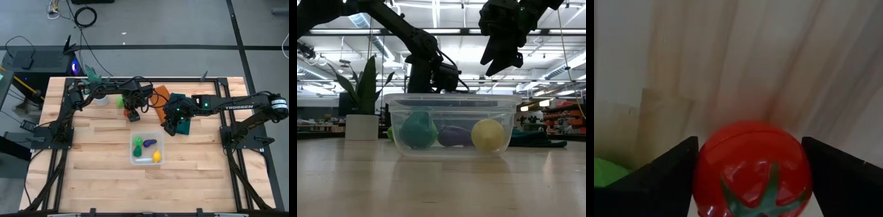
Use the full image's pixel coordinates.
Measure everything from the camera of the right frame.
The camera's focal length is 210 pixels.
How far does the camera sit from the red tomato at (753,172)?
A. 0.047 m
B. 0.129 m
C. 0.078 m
C
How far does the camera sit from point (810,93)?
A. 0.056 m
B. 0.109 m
B
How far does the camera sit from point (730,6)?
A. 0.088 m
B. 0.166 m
A
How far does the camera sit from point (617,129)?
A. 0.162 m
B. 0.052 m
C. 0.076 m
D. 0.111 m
D
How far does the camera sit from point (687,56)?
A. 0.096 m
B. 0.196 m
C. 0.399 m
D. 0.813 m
A
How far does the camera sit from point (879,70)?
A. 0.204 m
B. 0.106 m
B
